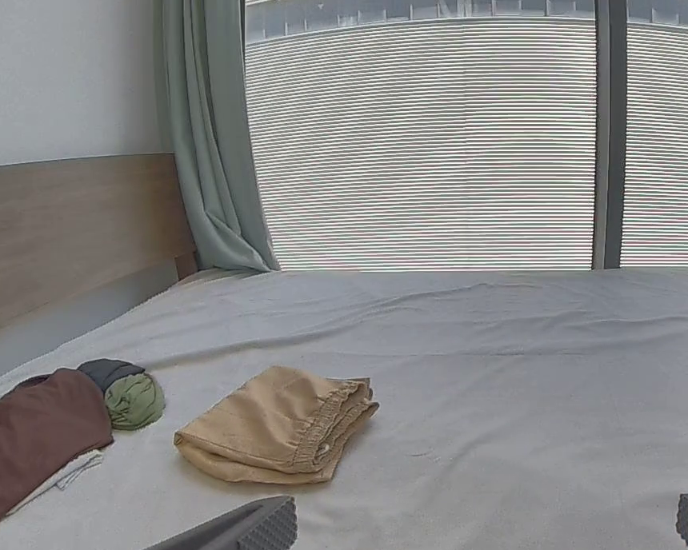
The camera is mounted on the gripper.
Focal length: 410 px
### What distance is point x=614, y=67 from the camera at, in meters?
roughly 1.099 meters

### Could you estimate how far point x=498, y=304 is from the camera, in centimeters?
roughly 102.4 centimeters

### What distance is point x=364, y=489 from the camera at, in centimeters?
roughly 47.3 centimeters

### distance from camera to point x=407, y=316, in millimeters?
roughly 1019 millimeters

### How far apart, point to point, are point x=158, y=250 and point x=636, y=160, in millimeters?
roughly 1743 millimeters

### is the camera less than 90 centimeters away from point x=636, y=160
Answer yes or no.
no

